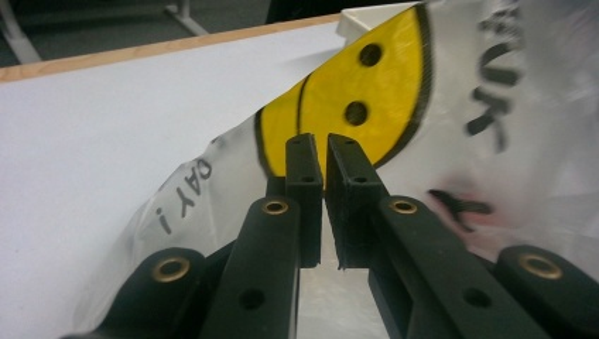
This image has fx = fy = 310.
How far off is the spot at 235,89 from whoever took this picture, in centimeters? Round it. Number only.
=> 33
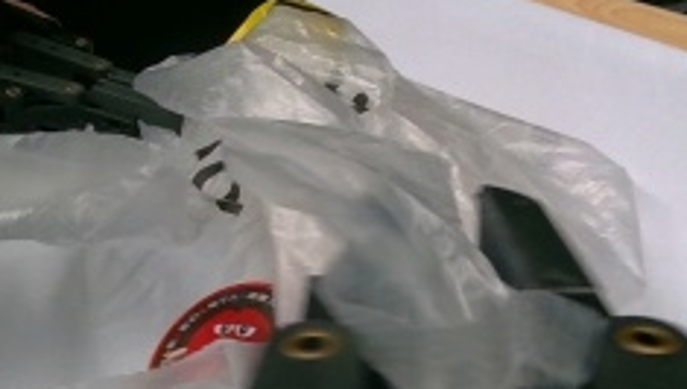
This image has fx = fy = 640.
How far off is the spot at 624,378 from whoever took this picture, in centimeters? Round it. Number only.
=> 6
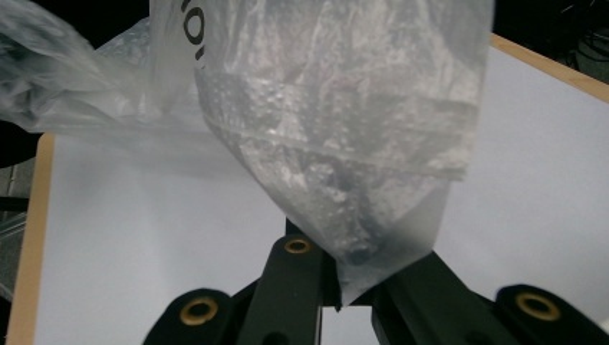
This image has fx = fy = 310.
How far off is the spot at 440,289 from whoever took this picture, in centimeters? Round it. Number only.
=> 6
